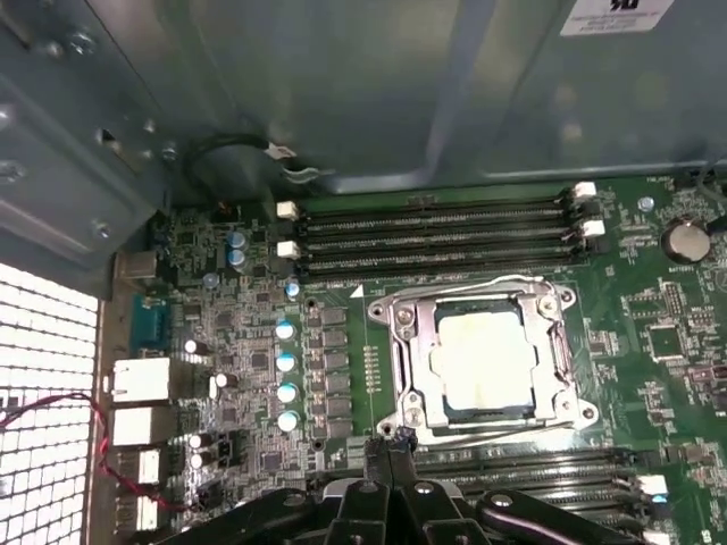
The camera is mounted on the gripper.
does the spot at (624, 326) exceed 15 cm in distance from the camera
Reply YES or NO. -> YES
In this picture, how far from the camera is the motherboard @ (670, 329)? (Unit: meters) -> About 0.221 m from the camera.
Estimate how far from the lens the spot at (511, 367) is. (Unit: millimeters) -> I'd say 209 mm.
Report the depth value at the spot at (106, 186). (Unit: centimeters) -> 15.4 cm, roughly.
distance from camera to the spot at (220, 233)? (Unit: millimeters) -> Around 235 mm.
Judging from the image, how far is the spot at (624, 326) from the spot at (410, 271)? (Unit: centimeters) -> roughly 10.9 cm
